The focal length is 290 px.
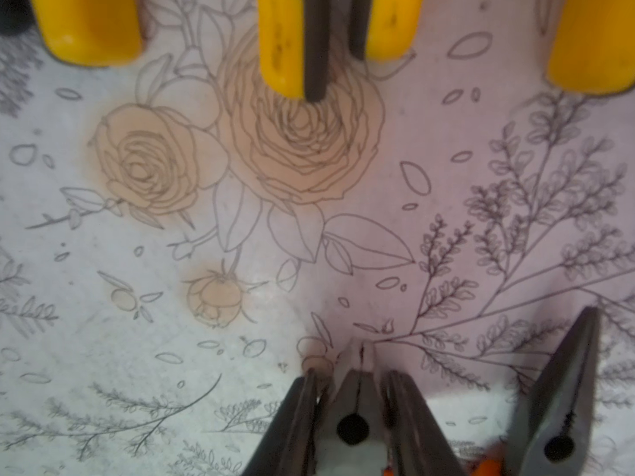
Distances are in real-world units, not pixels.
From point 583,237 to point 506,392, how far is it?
5.6 cm

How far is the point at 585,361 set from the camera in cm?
7.1

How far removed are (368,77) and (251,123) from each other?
0.029 m

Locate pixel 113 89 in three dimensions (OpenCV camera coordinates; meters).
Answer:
(-0.046, -0.032, 0.071)

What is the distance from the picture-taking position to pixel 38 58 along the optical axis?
70 mm

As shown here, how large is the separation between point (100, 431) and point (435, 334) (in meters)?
0.134

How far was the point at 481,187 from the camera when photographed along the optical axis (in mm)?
68

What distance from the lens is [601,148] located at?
0.061 metres

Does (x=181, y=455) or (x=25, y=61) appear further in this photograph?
(x=181, y=455)

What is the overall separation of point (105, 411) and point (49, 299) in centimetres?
4.8

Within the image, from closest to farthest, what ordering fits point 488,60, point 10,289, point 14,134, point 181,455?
point 488,60, point 14,134, point 10,289, point 181,455

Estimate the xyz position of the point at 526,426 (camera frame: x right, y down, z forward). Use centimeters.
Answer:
(6.4, 5.4, 8.3)

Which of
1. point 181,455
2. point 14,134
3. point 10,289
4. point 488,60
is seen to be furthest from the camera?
point 181,455

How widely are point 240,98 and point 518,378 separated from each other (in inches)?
4.53

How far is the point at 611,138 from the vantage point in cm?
6.0

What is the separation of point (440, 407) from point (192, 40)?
0.409ft

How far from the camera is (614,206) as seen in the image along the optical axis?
66 millimetres

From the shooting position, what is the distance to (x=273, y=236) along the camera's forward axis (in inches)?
3.20

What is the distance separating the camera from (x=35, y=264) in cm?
9.5

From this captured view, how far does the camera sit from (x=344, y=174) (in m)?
0.072

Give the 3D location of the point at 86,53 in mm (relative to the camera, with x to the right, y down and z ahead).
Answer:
(-43, -32, 58)

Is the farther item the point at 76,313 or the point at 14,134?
the point at 76,313
